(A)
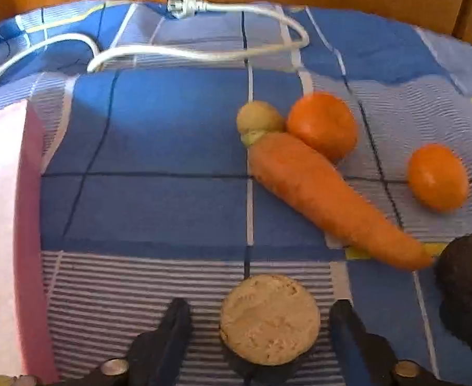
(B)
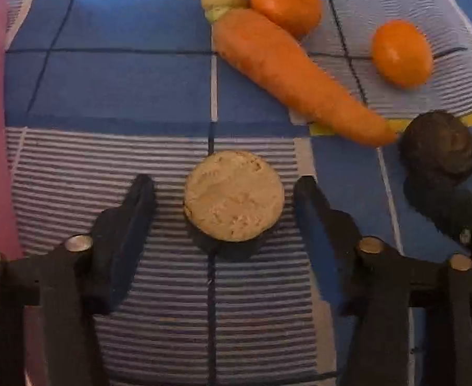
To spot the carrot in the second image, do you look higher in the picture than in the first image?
Yes
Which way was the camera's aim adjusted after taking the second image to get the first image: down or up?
Up
